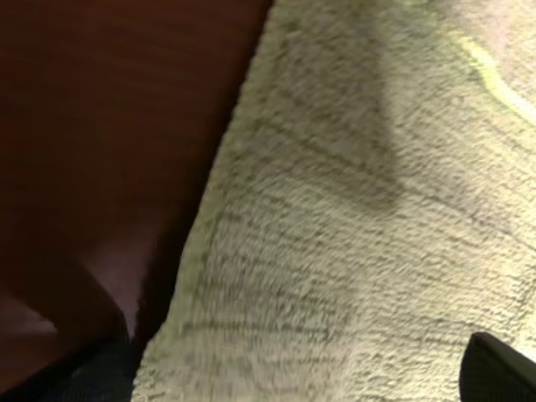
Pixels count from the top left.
**Question:** Report the cloth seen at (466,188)'s offset above or below the gripper's aim line in the gripper frame. [cm]
**Answer:** 1.1 cm up.

**Question:** How far does the arm still need to advance before the fingertips are even with the cloth? [cm]
**Answer:** 6.0 cm.

**Question:** The cloth: left or right of the hand?
**Answer:** Right.

